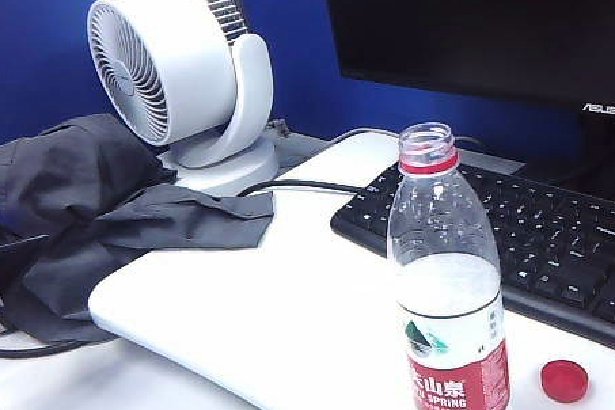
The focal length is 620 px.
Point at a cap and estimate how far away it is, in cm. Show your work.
Position in the image: (565, 382)
Edge pixels: (541, 382), (588, 382)
Size in the image = 588 − 541 = 47 px
Actual size ≈ 3.2 cm
Distance from the camera = focal length × actual size ÷ size in the image = 620 × 3.2 ÷ 47 = 42.2 cm
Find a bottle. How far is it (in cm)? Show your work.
Position in the image: (448, 291)
Edge pixels: (397, 299), (500, 284)
Size in the image = √((500 − 397)² + (299 − 284)²) = 104 px
Actual size ≈ 5.9 cm
Distance from the camera = focal length × actual size ÷ size in the image = 620 × 5.9 ÷ 104 = 35.2 cm
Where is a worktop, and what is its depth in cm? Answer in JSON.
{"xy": [327, 333], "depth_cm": 53.7}
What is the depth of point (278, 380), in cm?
49.6
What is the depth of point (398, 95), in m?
0.86
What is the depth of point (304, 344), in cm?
52.8
